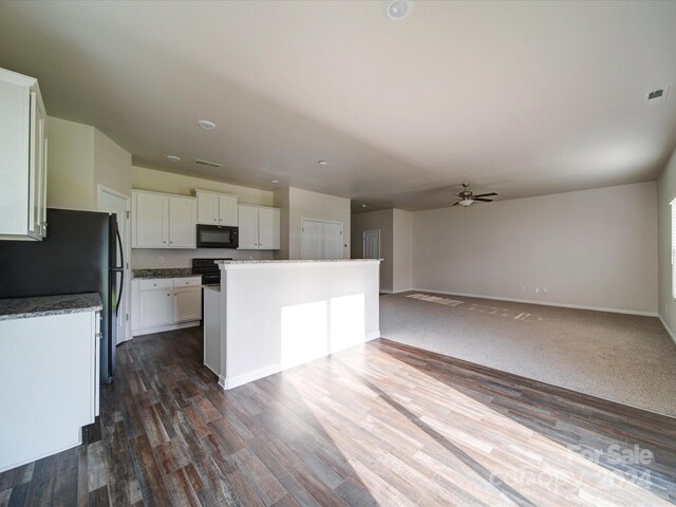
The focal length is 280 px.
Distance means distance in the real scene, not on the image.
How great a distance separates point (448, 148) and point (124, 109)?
12.7 feet

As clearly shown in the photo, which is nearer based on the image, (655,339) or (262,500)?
(262,500)

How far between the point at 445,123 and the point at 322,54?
1712 millimetres

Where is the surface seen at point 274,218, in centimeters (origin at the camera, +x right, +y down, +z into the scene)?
(-142, -79, 621)

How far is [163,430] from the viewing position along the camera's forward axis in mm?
2057

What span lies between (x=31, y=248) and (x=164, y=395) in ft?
5.48

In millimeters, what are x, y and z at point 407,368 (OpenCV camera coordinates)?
(783, 1297, 3154)

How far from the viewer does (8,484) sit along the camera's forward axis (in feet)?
5.20

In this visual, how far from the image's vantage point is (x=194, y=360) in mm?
3379

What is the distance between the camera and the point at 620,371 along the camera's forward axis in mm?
3084

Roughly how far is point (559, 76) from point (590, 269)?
608 centimetres

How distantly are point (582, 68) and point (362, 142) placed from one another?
85.4 inches

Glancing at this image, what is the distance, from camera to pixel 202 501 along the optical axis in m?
1.46

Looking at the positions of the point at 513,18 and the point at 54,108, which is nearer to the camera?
the point at 513,18

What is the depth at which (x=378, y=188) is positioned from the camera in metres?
6.24

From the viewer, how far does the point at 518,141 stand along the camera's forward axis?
362 cm

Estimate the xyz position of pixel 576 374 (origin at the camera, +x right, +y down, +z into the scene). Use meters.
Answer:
(2.57, 1.30, 3.00)

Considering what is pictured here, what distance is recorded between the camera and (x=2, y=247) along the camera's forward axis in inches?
87.2

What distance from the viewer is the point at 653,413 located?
2.28 meters

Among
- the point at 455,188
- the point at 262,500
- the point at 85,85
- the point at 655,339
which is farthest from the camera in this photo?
the point at 455,188

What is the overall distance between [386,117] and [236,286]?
236 centimetres

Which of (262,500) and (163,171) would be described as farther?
(163,171)

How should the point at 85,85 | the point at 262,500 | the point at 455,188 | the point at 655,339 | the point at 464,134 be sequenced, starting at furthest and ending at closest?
the point at 455,188 → the point at 655,339 → the point at 464,134 → the point at 85,85 → the point at 262,500
